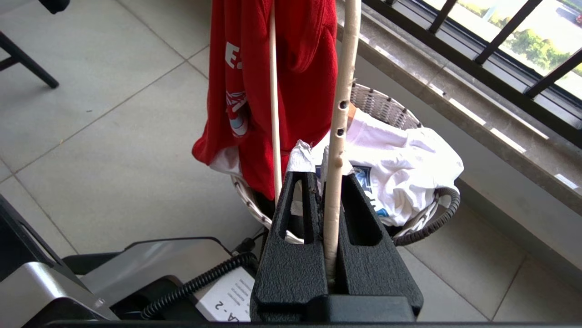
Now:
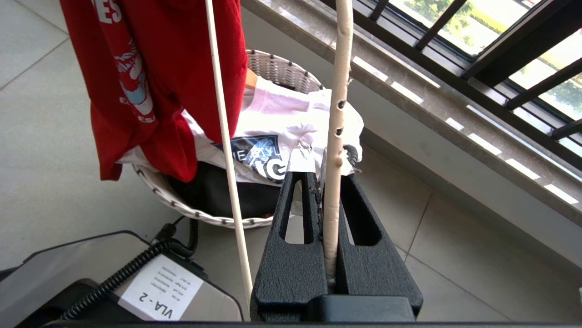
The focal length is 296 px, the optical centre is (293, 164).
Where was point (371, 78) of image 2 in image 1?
[470, 122]
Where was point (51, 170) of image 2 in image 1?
[151, 172]
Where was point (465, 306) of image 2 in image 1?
out of view
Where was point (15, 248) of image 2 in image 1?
[113, 236]
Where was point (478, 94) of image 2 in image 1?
out of view
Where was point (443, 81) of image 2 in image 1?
[556, 133]
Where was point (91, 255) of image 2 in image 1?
[179, 254]
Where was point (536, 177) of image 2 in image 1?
out of view
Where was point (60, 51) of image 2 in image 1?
[175, 72]
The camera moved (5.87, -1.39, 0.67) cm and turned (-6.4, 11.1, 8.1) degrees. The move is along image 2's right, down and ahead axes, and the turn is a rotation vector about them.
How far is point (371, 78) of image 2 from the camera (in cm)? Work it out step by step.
Same point in image 1: (470, 122)
Lens distortion: small
Corrected for the turn = (470, 122) rotated by (6.4, -11.1, -8.1) degrees = (394, 73)
Shift in x = 394 - 371 = 23 px
Pixels from centre = 394 - 293 = 101 px
Depth = (focal length · move right - pixels from centre · move ahead) / shift = (296 · 5.87 - 101 · 0.67) / 23 = (1737.52 - 67.67) / 23 = 1669.85 / 23 = 72.6 cm
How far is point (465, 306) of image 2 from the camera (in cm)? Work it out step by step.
Same point in image 1: out of view, so can't triangulate
Depth by eye ≈ 86.4 cm
